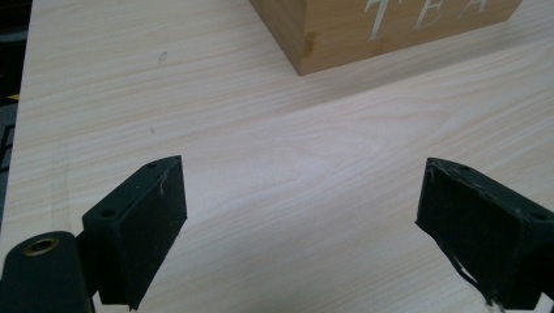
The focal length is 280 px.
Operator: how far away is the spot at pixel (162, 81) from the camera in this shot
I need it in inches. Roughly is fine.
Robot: Looks like 9 in.
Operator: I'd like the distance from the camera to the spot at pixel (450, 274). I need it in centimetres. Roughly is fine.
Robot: I'd say 15 cm.
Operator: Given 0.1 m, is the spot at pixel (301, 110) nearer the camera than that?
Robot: No
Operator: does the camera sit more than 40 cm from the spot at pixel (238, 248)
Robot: No
